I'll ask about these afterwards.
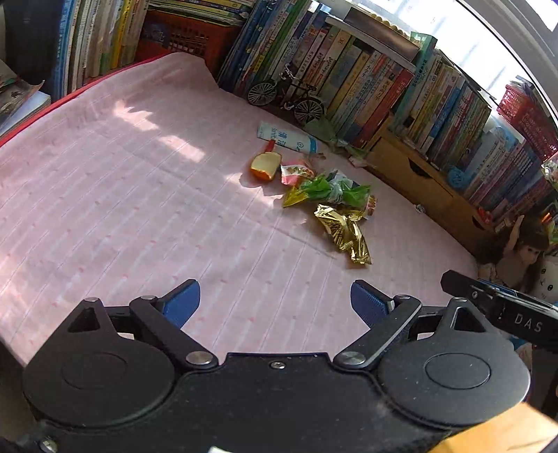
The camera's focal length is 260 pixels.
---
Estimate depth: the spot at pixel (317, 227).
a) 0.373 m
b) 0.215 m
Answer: a) 0.373 m
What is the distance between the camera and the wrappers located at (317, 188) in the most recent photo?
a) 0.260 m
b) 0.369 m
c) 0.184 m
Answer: b) 0.369 m
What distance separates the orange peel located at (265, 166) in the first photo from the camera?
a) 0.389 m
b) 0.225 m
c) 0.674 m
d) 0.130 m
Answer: a) 0.389 m
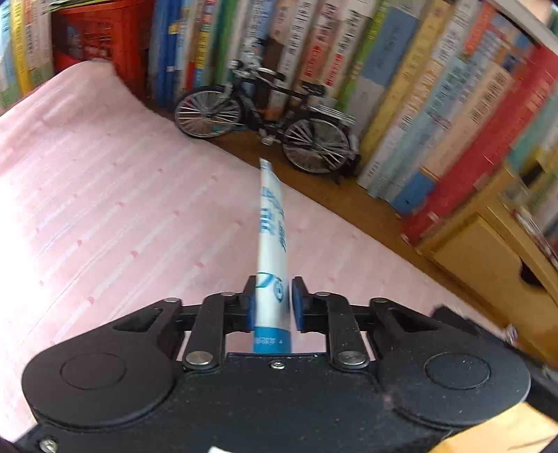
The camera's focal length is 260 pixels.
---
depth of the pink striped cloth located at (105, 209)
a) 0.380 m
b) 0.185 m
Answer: b) 0.185 m
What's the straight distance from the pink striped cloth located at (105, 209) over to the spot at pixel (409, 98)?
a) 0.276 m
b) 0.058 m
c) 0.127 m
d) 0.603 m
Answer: a) 0.276 m
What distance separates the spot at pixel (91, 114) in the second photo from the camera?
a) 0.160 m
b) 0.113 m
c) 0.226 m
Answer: c) 0.226 m
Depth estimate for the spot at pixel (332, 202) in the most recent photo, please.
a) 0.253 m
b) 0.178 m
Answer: a) 0.253 m
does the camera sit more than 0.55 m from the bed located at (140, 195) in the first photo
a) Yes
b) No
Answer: b) No
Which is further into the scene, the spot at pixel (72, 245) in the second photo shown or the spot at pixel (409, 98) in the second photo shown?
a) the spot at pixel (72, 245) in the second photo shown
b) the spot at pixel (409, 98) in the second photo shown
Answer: b) the spot at pixel (409, 98) in the second photo shown
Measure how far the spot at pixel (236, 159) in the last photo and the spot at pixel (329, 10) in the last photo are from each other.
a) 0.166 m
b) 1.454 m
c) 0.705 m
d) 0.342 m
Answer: a) 0.166 m
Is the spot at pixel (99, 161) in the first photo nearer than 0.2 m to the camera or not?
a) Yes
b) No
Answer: b) No
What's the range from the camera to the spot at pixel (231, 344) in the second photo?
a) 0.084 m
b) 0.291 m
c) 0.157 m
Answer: c) 0.157 m
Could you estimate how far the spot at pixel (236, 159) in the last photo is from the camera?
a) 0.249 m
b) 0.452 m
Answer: a) 0.249 m
